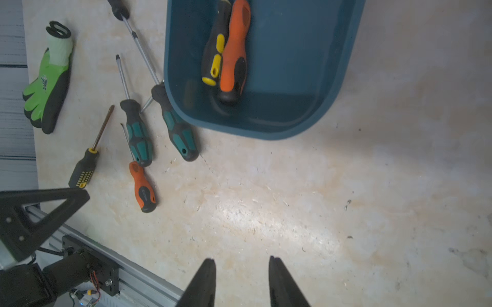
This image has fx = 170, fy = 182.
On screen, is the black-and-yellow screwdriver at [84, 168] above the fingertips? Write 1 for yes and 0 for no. 1
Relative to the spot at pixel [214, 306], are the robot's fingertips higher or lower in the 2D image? higher
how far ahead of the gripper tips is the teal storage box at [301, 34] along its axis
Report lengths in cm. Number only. 15.3
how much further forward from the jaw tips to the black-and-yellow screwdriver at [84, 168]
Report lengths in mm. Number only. 229
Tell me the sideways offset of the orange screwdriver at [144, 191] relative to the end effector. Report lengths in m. 0.158 left
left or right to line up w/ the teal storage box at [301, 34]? right
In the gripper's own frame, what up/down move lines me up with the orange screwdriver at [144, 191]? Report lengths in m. 0.072 down
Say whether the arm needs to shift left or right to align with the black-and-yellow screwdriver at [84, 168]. left
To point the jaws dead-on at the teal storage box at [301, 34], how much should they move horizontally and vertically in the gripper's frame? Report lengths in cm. 5.9 right, then 11.9 up
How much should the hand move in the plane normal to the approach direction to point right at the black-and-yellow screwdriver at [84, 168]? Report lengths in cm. 30.9 left, then 7.0 down
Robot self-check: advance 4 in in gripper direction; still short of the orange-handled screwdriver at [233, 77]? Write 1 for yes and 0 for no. 1
